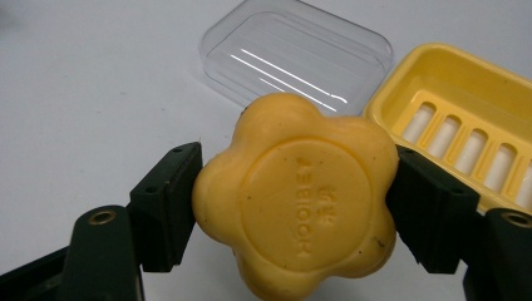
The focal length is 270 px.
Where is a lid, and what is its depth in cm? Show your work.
Location: (280, 47)
Edges: (201, 46), (391, 66)
Size in the image = √((391 - 201)² + (66 - 46)²) = 191 px
Actual size ≈ 15.5 cm
Distance = focal length × actual size / size in the image = 270 × 15.5 / 191 = 21.9 cm
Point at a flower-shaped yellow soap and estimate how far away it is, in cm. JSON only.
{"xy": [290, 190], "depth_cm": 7.0}
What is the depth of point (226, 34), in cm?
23.3
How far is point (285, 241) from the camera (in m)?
0.071
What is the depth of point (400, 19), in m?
0.242
